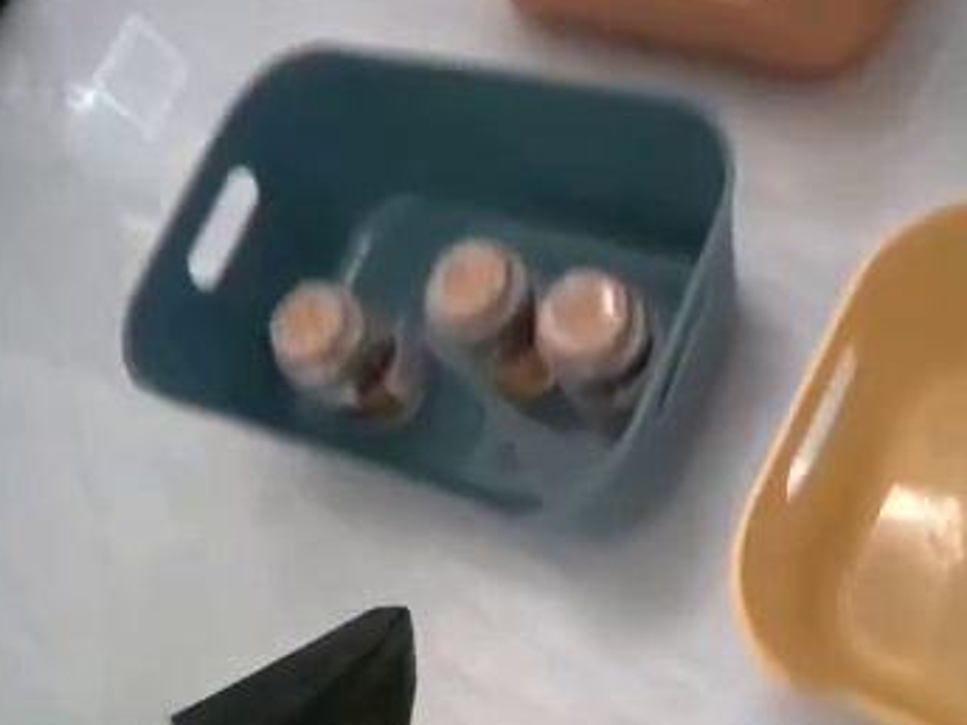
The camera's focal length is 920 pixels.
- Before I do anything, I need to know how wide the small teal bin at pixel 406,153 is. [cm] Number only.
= 20.9
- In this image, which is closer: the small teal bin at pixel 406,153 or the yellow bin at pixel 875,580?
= yellow bin
